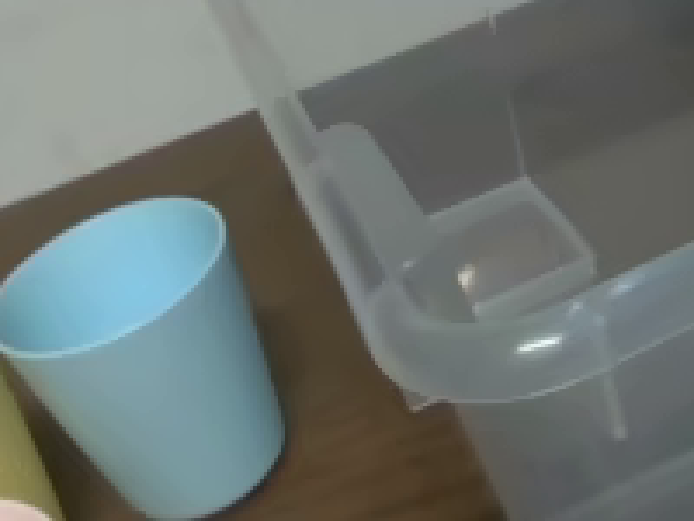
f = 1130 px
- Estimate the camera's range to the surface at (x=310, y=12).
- 41.6 cm, roughly.
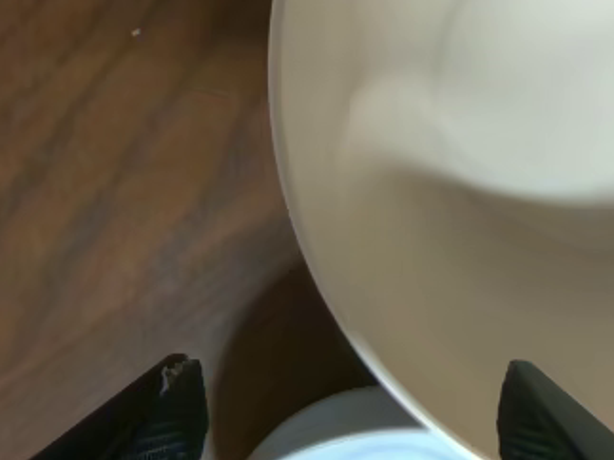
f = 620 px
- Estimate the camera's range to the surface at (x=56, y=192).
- 17.7 cm, roughly.
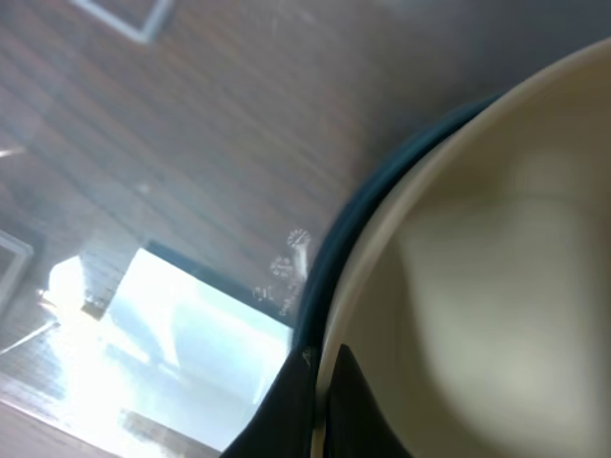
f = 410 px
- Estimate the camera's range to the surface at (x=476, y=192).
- 12.9 cm, roughly.
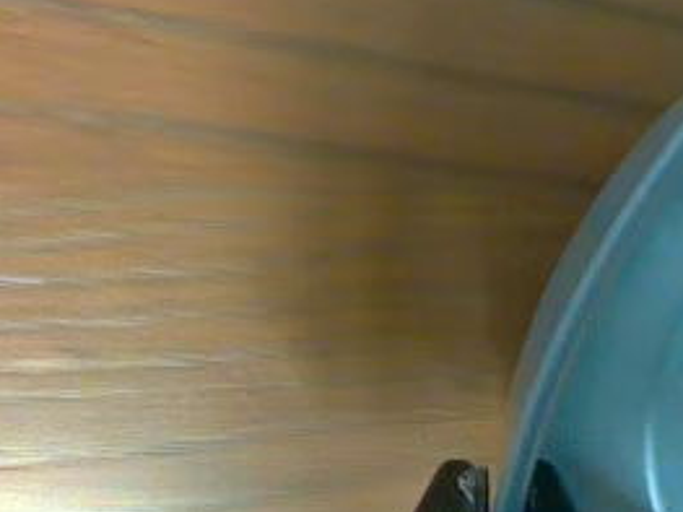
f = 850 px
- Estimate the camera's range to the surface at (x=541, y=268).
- 14.9 cm, roughly.
